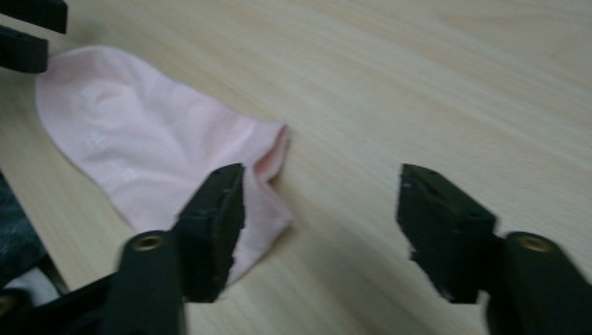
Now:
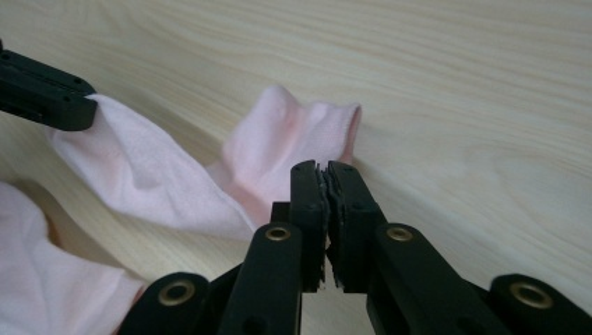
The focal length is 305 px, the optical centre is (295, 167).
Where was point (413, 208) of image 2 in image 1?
[568, 90]
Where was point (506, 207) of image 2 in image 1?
out of view
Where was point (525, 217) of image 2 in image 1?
out of view
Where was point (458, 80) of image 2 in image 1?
out of view
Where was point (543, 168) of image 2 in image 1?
out of view
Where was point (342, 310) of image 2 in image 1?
[497, 169]
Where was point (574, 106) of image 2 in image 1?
out of view
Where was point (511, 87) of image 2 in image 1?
out of view
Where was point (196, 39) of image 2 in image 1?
out of view
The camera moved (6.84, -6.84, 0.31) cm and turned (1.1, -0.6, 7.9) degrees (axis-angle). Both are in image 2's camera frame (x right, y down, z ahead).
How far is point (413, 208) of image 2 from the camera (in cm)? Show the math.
In image 1: (568, 90)
Lens distortion: small
Without the rotation = (568, 90) rotated by (-1.1, 0.6, -7.9) degrees = (559, 58)
Disparity in y = 58 - 208 = -150 px
Pixels from centre = 58 - 167 = -109 px
Depth = (focal length · move down - pixels from centre · move ahead) / disparity = (305 · (-6.84) - (-109) · 0.31) / (-150) = (-2086.2 - (-33.79)) / (-150) = -2052.41 / (-150) = 13.7 cm
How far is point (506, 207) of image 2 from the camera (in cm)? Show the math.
In image 1: out of view, so can't triangulate
Depth by eye ≈ 12.6 cm
